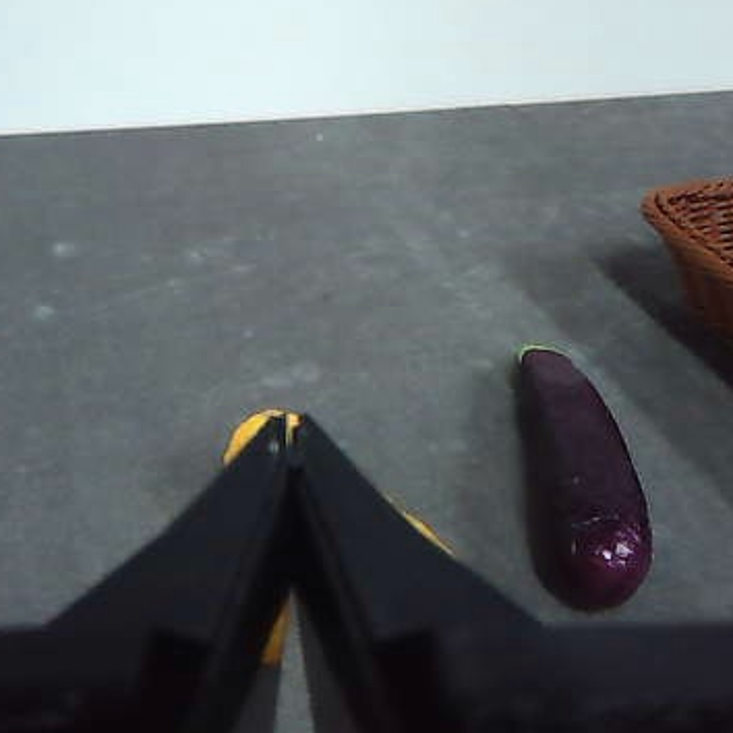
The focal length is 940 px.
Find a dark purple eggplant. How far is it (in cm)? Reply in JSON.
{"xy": [584, 479], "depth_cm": 37.2}
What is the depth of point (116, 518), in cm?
38.6
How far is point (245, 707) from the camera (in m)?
0.094
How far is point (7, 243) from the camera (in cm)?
58.5
